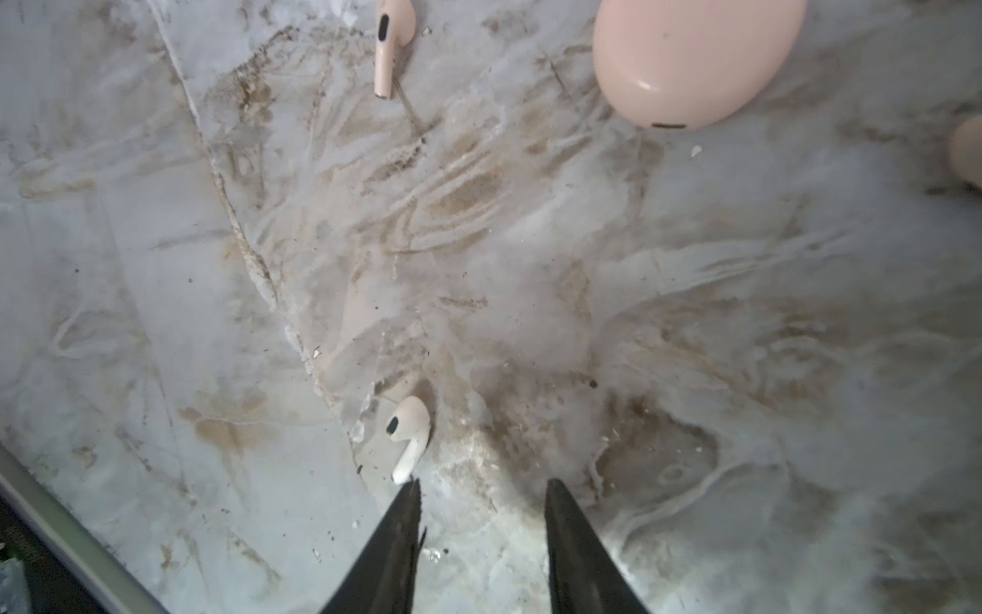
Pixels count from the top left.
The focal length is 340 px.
Operator: Right or left: which direction should I push the closed pink case @ <696, 58> to widen its gap from the photo's centre line?
Robot: right
Operator: Using screen coordinates where y increases downward, is the dy needed to move a cursor from the pink earbud @ <390, 42> to the white earbud @ <409, 435> positive or negative?
Robot: positive
Operator: Would the NumPy slice img[:, img.shape[1] // 2:] include the part of the closed pink case @ <696, 58>?
Robot: yes
